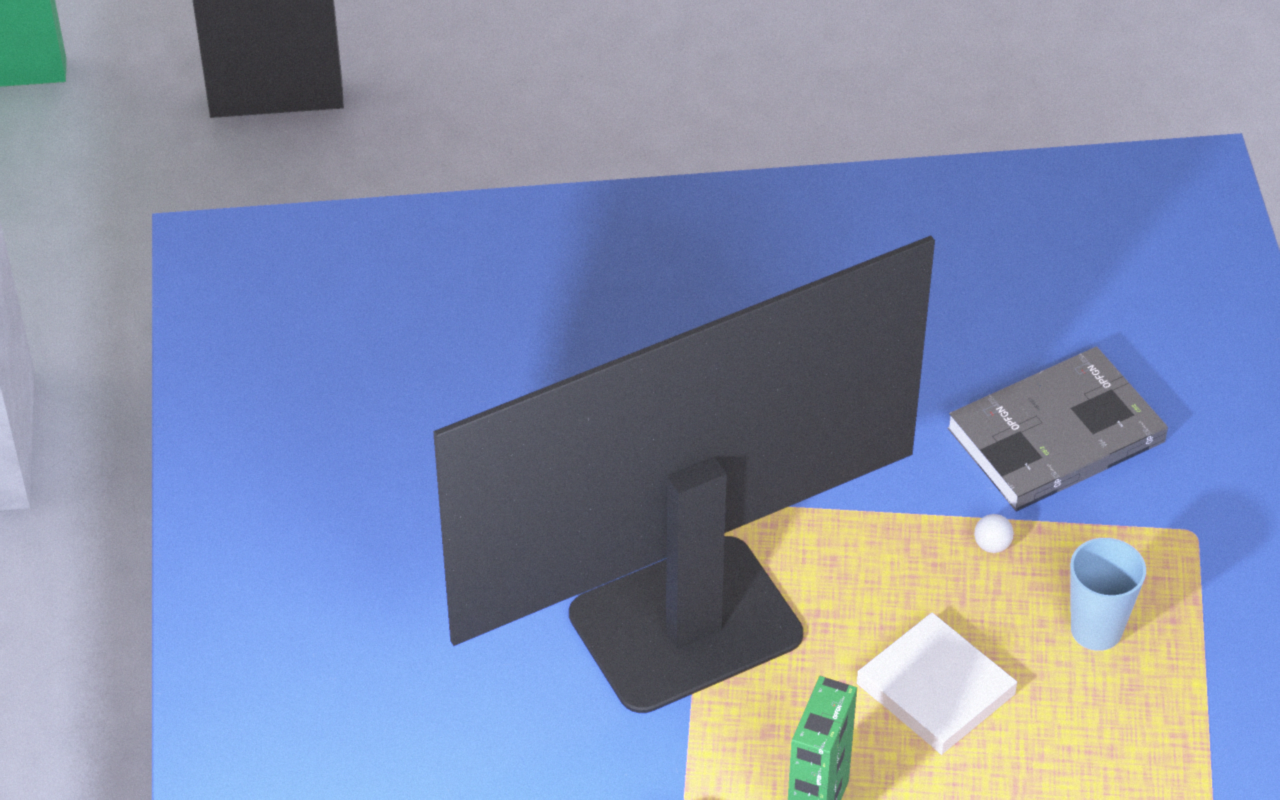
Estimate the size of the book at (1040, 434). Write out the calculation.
Actual size ≈ 21.0 cm
Endpoints: (977, 464), (1135, 390)
Apparent size = sqrt((1135 - 977)^2 + (464 - 390)^2) = 174 px
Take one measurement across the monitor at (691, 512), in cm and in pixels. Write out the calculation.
Actual size ≈ 54.9 cm
Endpoints: (447, 608), (915, 424)
Apparent size = sqrt((915 - 447)^2 + (608 - 424)^2) = 503 px
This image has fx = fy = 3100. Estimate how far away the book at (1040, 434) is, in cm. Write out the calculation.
Distance = focal length * actual size / apparent size = 3100 * 21.0 / 174 = 374.1 cm
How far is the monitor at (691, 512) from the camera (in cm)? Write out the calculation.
Distance = focal length * actual size / apparent size = 3100 * 54.9 / 503 = 338.3 cm
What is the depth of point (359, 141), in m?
4.950
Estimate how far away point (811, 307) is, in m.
3.066
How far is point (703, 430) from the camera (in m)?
3.125
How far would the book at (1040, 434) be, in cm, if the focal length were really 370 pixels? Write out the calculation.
Distance = focal length * actual size / apparent size = 370 * 21.0 / 174 = 44.7 cm
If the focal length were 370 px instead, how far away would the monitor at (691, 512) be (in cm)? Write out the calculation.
Distance = focal length * actual size / apparent size = 370 * 54.9 / 503 = 40.4 cm
